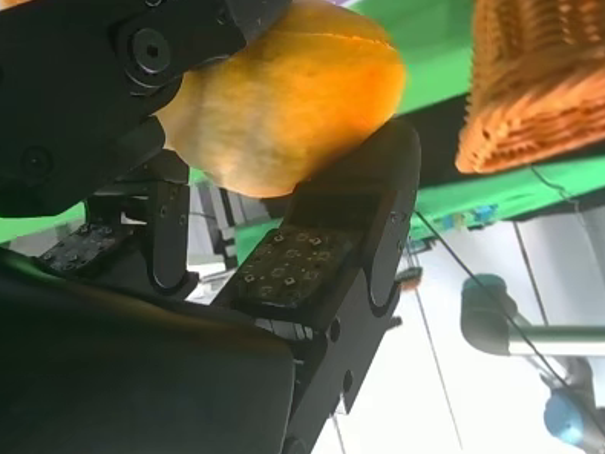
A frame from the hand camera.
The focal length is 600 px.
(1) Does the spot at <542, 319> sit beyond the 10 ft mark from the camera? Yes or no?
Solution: no
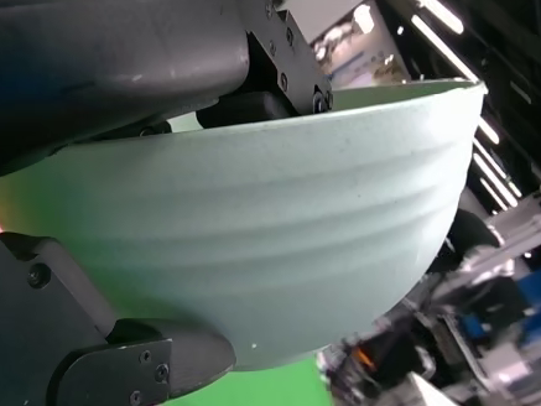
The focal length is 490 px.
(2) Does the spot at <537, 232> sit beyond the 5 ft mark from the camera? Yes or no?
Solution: yes
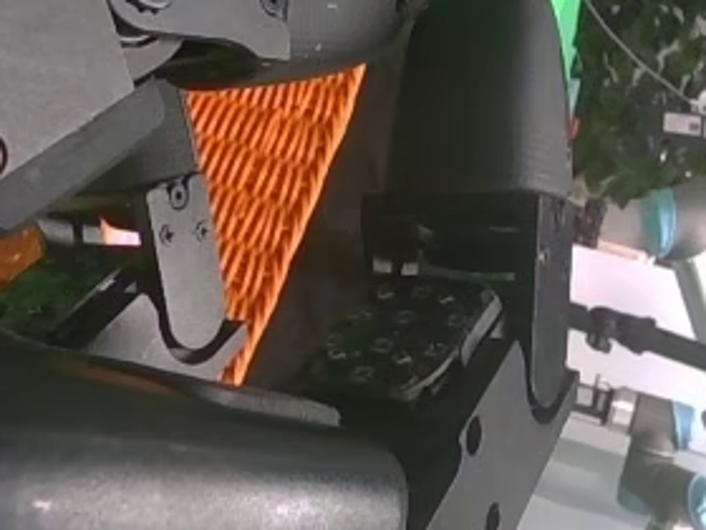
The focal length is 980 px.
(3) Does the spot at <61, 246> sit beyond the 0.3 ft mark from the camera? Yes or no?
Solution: yes
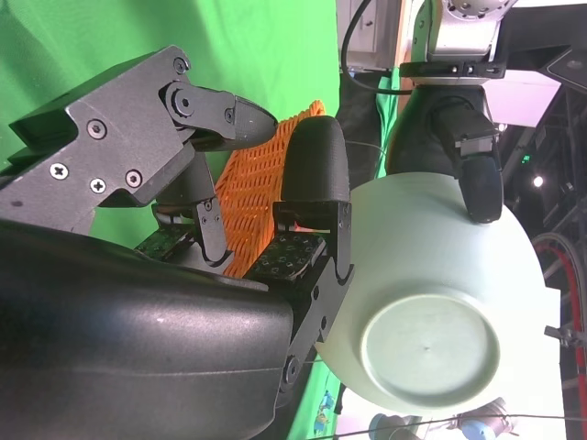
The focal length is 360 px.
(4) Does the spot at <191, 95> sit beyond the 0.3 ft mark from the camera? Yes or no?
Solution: yes
